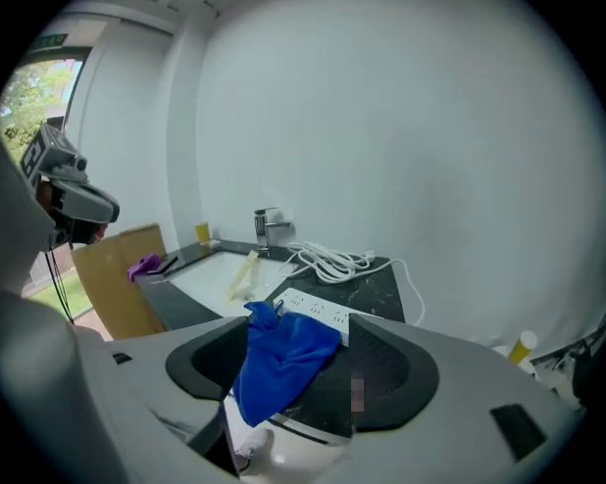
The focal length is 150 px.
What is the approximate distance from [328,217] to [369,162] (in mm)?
290

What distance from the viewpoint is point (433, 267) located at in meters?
0.525

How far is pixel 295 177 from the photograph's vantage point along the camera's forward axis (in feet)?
2.182

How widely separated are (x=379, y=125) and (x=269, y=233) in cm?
73.2

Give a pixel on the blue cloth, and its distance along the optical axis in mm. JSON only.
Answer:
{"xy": [279, 363], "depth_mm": 195}

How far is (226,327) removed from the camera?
6.1 cm

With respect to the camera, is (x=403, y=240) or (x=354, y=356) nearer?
(x=354, y=356)

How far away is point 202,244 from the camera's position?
90.2cm

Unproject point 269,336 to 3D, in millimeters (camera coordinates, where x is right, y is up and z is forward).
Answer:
(-58, -164, 226)

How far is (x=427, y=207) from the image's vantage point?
1.582 ft

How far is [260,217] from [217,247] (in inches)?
15.15

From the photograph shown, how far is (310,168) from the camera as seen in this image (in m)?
0.625

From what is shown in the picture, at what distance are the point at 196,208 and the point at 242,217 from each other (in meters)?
0.490

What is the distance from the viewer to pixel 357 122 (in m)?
0.493

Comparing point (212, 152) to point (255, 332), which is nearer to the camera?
point (255, 332)

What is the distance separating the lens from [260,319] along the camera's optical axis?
0.253 metres

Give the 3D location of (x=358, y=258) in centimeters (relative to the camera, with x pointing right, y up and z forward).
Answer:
(22.2, -6.4, 57.3)

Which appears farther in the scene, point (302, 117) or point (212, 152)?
point (212, 152)
